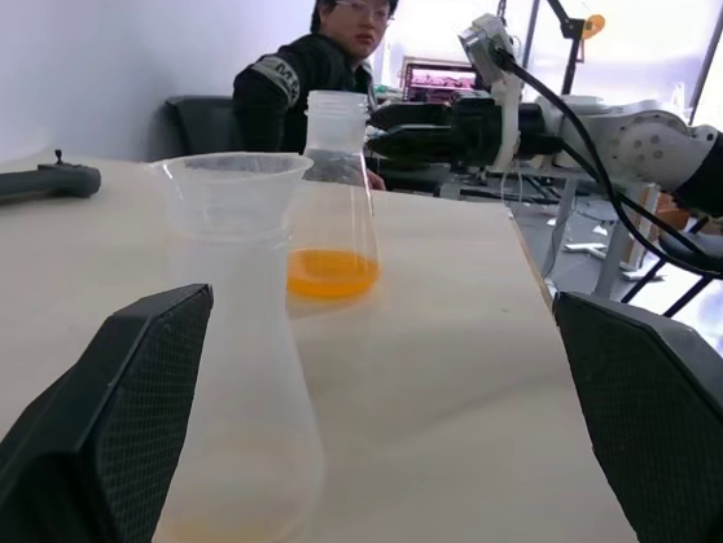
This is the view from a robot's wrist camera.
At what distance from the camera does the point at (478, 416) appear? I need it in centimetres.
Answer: Depth: 29.5 cm.
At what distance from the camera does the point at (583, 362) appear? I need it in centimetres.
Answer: Depth: 9.1 cm.
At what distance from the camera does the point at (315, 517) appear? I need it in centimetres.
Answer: Depth: 21.7 cm.
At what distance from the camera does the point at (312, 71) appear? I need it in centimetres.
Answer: Depth: 105.4 cm.
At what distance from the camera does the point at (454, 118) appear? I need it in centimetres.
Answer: Depth: 39.4 cm.
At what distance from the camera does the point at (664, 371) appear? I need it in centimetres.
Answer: Depth: 6.9 cm.
